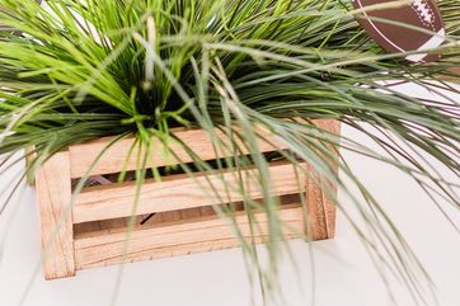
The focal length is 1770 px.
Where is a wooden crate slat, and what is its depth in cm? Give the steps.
Pixel: (179, 193)
Edge pixels: (73, 208), (296, 178)
Span in the image = sqrt((296 - 73)**2 + (208 - 178)**2) = 225 px
Actual span ~ 22.1 cm
Depth = focal length * actual span / span in the image = 1770 * 22.1 / 225 = 173.9 cm
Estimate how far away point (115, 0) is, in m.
1.707
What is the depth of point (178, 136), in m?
1.690
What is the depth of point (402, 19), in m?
1.739
